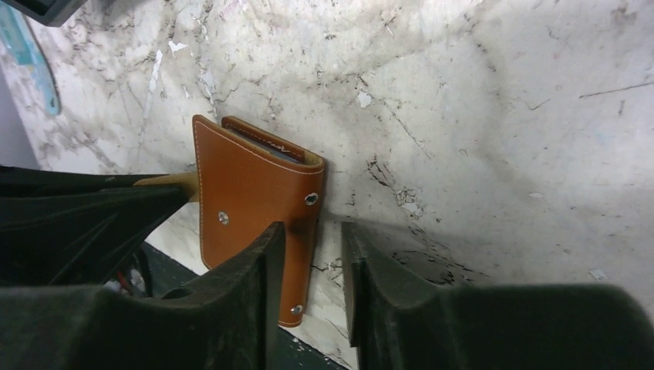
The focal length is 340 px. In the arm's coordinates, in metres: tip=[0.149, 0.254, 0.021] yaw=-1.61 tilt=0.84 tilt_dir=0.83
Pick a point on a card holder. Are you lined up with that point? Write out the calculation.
Card holder: pixel (260, 173)
Where the gripper would land, going straight down: (332, 218)
Gap right in the picture: about -0.026 m
Gap up in the picture: about 0.022 m
Picture right, in the arm's axes = (cos(yaw), sin(yaw)) = (cos(-1.61), sin(-1.61)) = (-0.039, -0.999)
Picture up, in the arm's axes = (-sin(yaw), cos(yaw)) = (0.999, -0.039)
Move = gap right * picture right + gap up * picture up = -0.026 * (-0.039, -0.999) + 0.022 * (0.999, -0.039) = (0.023, 0.025) m
Goal = tip + move = (0.149, 0.254) + (0.023, 0.025) = (0.172, 0.279) m
Distance to move = sqrt(0.023^2 + 0.025^2) = 0.034 m
Lined up (within 0.02 m)? 0.034 >= 0.02, so no
